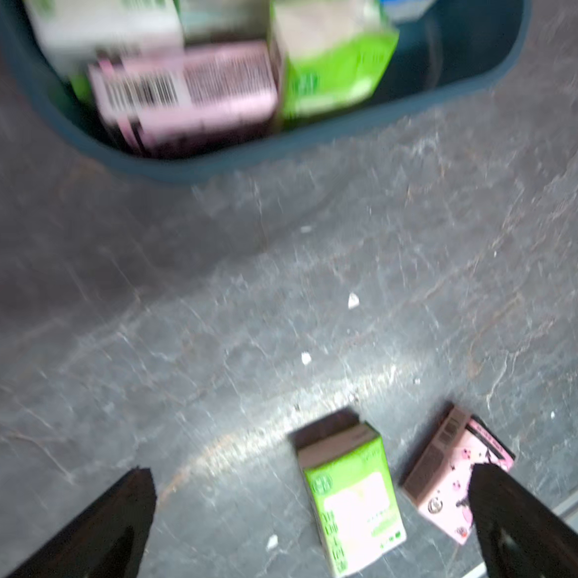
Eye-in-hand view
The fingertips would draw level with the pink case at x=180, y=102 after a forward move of 10 cm.
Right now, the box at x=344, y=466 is 12 cm from the gripper tips.
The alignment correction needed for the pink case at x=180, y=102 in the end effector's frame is 6 cm to the left and 9 cm up.
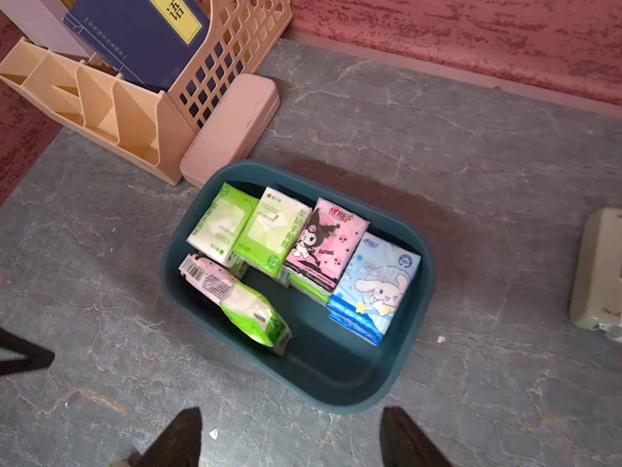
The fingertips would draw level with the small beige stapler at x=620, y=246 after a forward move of 16 cm.
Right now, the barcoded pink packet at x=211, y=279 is 21 cm from the gripper tips.
